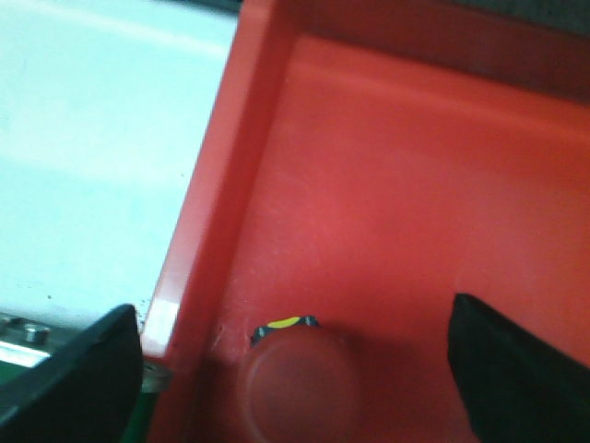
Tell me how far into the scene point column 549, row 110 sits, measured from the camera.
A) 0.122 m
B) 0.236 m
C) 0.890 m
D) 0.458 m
B
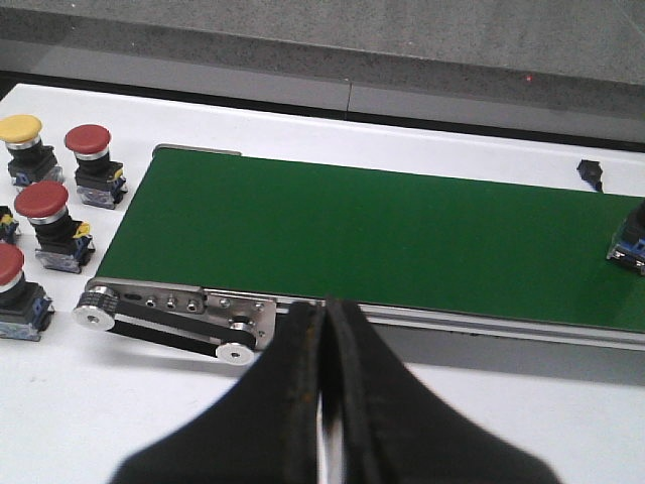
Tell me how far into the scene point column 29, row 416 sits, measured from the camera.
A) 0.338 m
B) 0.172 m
A
